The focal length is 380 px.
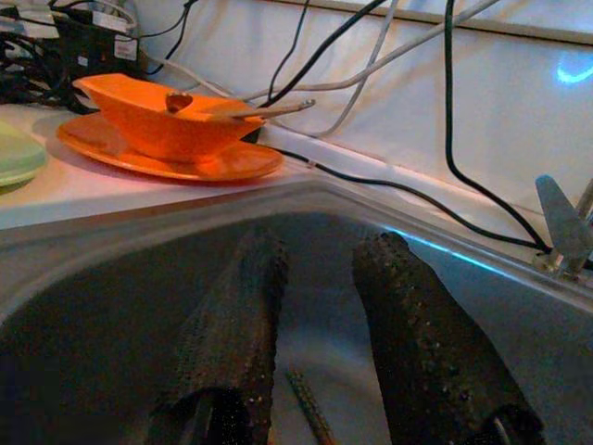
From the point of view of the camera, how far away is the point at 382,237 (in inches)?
3.79

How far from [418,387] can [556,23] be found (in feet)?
1.329

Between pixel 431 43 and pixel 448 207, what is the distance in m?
0.179

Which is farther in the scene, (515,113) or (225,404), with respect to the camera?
(515,113)

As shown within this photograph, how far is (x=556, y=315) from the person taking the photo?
0.305 meters

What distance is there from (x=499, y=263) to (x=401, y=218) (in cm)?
10.0

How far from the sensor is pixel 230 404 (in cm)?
5.7

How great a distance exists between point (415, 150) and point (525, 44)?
146 millimetres

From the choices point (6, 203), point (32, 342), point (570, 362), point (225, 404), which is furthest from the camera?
point (570, 362)

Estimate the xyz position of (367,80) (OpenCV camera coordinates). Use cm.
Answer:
(8.7, -16.7, 44.9)

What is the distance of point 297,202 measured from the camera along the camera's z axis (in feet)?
1.206

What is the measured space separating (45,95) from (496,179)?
0.560 meters

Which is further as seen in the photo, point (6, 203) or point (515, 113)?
point (515, 113)

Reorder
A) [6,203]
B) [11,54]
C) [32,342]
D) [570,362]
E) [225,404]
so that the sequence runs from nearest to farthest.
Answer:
[225,404] < [32,342] < [6,203] < [570,362] < [11,54]

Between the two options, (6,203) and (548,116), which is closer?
(6,203)

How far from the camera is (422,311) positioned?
6.9cm

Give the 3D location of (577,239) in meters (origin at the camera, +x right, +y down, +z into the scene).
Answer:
(0.233, 0.018, 0.304)

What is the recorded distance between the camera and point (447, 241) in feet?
1.173

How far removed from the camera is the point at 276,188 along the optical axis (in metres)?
0.382

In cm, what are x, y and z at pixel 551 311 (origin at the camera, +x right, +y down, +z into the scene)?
(21.4, 7.9, 30.7)

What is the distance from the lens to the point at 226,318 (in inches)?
2.60

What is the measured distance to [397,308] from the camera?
7.4 centimetres

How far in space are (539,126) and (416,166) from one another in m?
0.130
